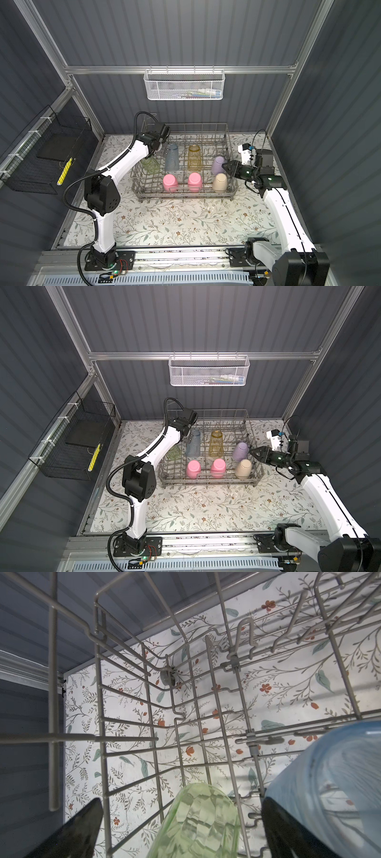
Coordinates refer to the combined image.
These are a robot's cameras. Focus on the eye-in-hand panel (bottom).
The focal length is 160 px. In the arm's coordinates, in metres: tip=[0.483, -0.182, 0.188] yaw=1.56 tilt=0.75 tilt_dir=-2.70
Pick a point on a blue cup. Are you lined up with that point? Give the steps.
Blue cup: pixel (344, 782)
Going straight down, the gripper lands at: (223, 770)
Offset right in the picture ≈ 0.075 m
Offset up in the picture ≈ 0.018 m (measured in the arm's xy plane; from this camera angle, the point appears below the landing spot)
Picture right, in the arm's axes = (cos(yaw), sin(yaw)) = (cos(1.56), sin(1.56)) = (0.011, 1.000)
Picture up, in the arm's axes = (-sin(yaw), cos(yaw)) = (-1.000, 0.011)
Move = offset right · picture right + offset up · picture up = 0.075 · (0.011, 1.000) + 0.018 · (-1.000, 0.011) = (-0.017, 0.075) m
Target = tip + move = (0.483, -0.182) + (-0.017, 0.075) = (0.466, -0.107) m
Length of the move = √((-0.017)² + 0.075²) = 0.077 m
Lined up (within 0.02 m)? 0.077 ≥ 0.02, so no
